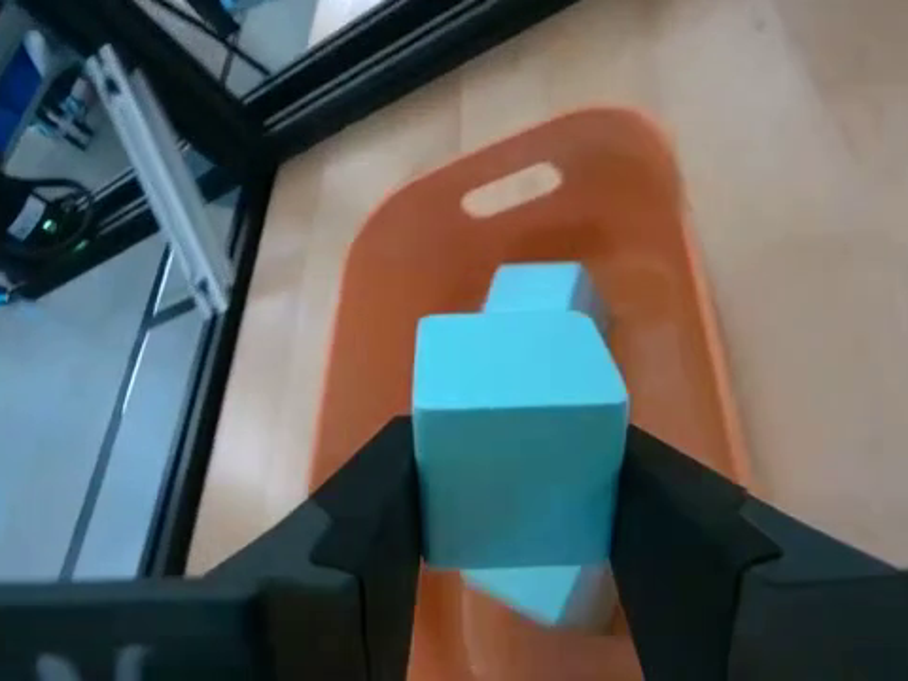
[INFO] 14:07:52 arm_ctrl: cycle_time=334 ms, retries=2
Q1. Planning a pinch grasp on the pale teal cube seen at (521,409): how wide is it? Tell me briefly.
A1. In reality, the pale teal cube seen at (521,409) is 29 mm wide.

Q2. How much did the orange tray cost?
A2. Can't tell from a photo.

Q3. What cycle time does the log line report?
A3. 334 ms

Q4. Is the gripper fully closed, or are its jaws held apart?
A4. The jaws are held apart, with a block between them.

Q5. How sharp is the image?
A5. Soft and slightly blurry.

